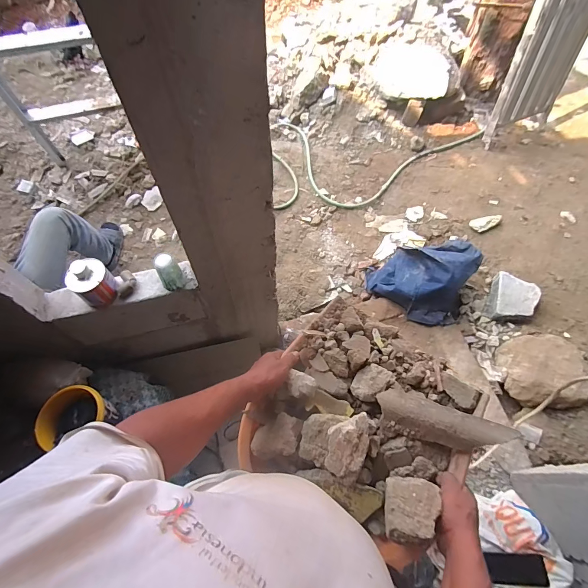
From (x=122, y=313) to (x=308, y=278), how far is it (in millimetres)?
982

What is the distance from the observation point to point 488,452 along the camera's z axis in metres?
1.306

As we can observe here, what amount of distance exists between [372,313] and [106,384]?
1102 millimetres

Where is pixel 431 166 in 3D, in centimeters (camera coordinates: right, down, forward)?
(83.5, -78.5, 214.1)

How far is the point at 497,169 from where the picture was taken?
2.139m

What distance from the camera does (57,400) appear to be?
81.4 centimetres

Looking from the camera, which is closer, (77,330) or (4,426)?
(77,330)

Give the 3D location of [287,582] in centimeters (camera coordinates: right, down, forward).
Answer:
(-0.5, 19.1, 22.2)

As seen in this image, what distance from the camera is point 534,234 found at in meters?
1.910

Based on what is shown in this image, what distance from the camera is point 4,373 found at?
102.5 centimetres

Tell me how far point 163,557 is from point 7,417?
1267 mm

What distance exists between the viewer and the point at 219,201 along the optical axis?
0.668 meters

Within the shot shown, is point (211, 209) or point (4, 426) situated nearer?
point (211, 209)

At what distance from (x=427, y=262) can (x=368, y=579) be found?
1.372 meters

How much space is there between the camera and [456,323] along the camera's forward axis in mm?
1576

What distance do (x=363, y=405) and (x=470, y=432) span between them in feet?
0.555

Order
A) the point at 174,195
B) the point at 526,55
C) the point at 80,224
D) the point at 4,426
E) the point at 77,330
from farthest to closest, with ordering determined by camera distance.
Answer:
1. the point at 526,55
2. the point at 80,224
3. the point at 4,426
4. the point at 77,330
5. the point at 174,195

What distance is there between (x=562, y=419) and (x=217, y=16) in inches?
70.26

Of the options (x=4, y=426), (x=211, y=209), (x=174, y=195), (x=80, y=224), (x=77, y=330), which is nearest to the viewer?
(x=174, y=195)

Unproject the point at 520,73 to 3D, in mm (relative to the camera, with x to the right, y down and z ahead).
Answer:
(1213, -1194, 1929)

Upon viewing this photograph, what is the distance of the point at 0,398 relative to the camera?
102.6cm

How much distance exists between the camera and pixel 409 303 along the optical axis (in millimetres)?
1520
